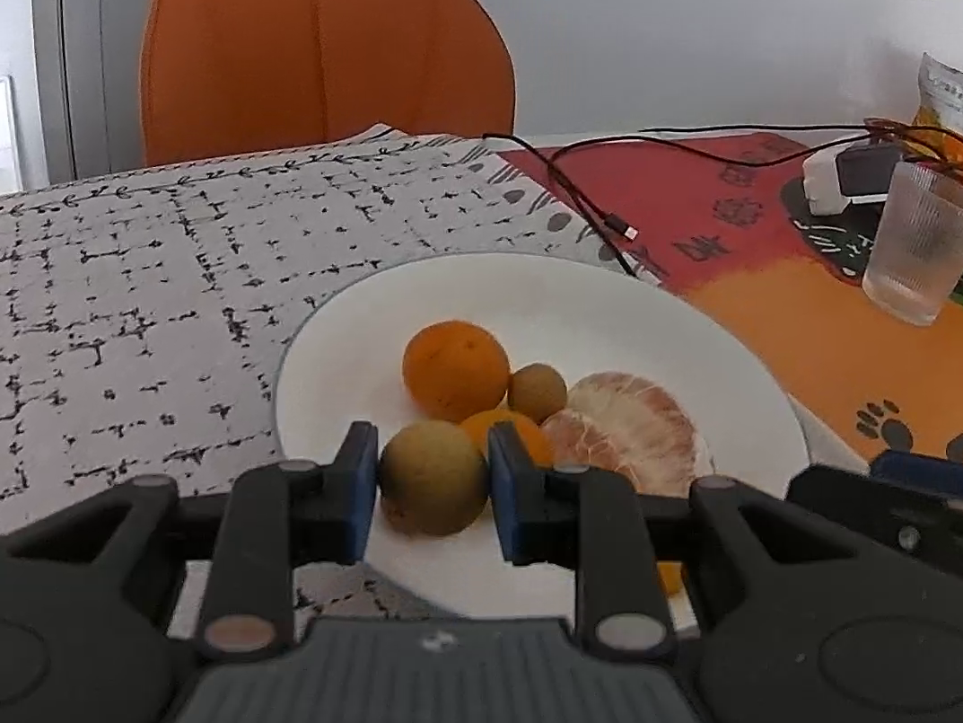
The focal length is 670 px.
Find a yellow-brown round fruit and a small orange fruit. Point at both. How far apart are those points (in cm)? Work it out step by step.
Yellow-brown round fruit: pixel (431, 467), depth ≈ 13.3 cm
Small orange fruit: pixel (455, 366), depth ≈ 25.6 cm
Difference across the image ≈ 0.9 cm
Depth difference = 25.6 - 13.3 = 12.3 cm
Distance = sqrt(difference across the image^2 + depth difference^2) = sqrt(0.9^2 + 12.3^2) = 12.3 cm
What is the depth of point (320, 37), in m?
0.763
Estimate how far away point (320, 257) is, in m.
0.376
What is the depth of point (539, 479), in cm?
10.9
